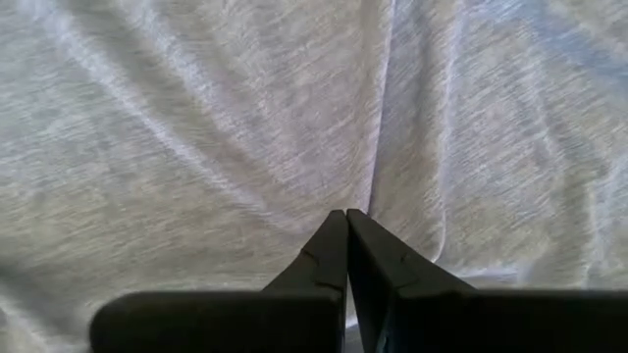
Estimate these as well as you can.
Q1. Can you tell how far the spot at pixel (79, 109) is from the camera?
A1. 13.9 cm

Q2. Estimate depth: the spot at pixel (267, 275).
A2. 14.8 cm

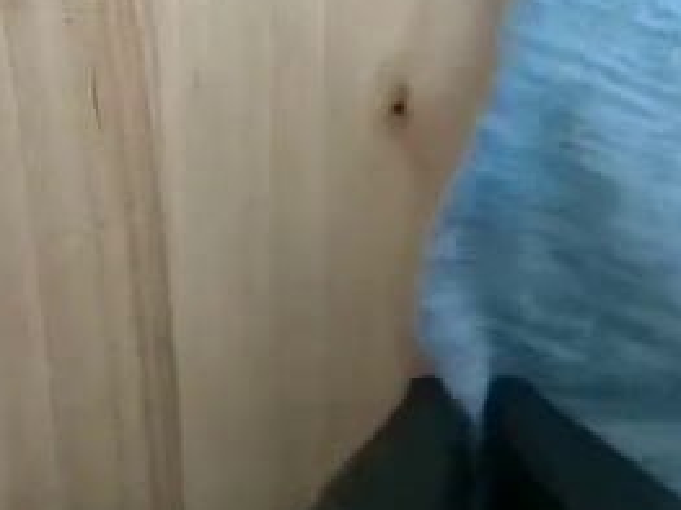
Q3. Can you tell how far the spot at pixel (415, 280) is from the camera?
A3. 10.3 cm

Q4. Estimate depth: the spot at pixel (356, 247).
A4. 10.3 cm

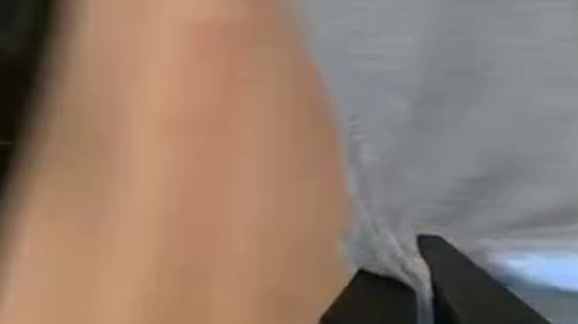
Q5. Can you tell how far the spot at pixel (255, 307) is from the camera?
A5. 25.5 cm

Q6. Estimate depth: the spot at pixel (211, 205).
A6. 27.2 cm

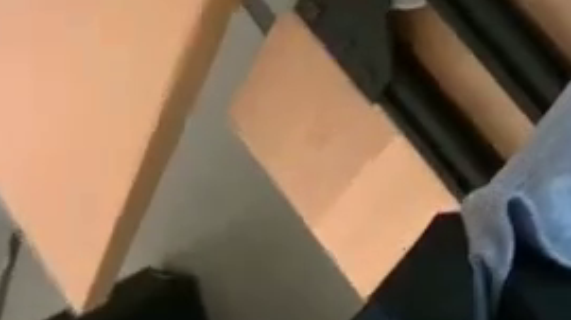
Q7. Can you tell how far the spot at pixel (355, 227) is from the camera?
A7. 39.3 cm

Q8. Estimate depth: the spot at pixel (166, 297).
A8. 216.8 cm

